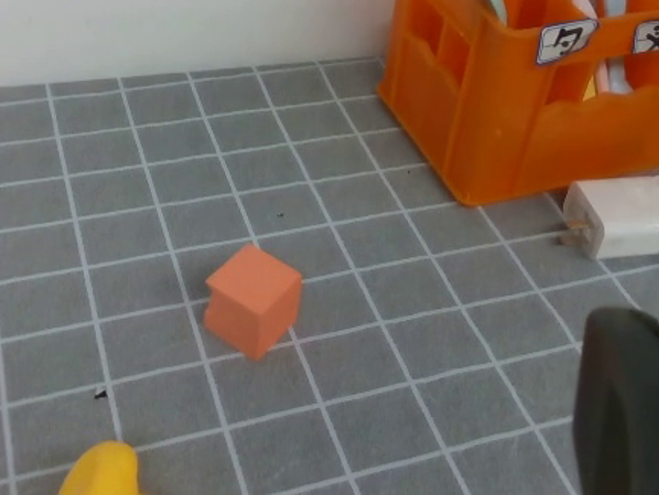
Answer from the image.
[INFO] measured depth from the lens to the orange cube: 0.473 metres
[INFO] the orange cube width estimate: 0.052 metres
